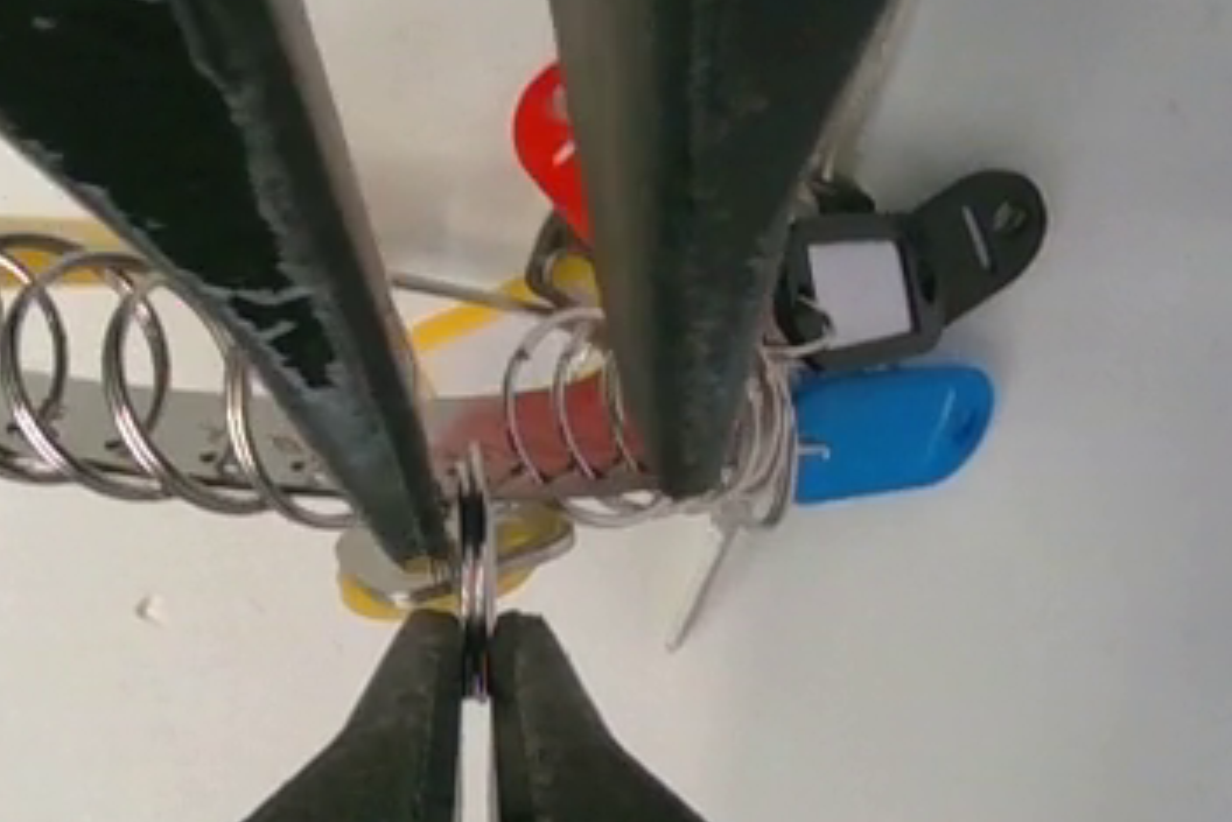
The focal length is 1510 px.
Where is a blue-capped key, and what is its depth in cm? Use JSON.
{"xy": [890, 421], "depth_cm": 23.9}
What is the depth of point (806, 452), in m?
0.237
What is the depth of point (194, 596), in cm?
25.7
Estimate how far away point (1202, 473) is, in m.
0.263
